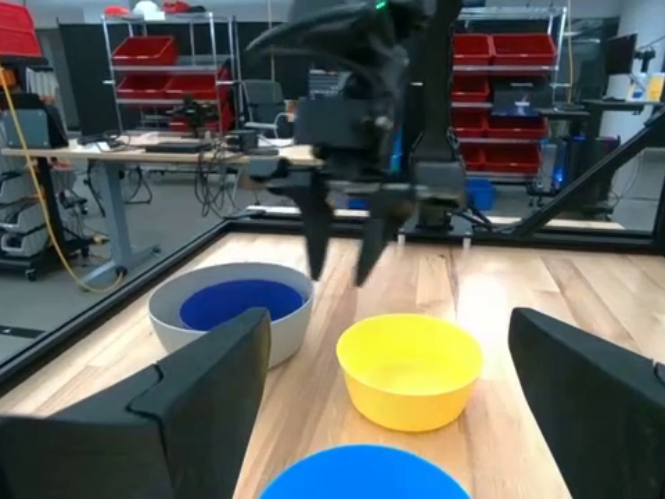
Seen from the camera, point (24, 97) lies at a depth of 240 cm.
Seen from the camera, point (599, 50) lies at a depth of 354 cm.
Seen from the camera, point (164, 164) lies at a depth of 222 cm.
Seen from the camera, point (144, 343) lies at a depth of 47 cm.
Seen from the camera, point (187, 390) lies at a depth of 7 cm.
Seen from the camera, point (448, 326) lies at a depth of 39 cm.
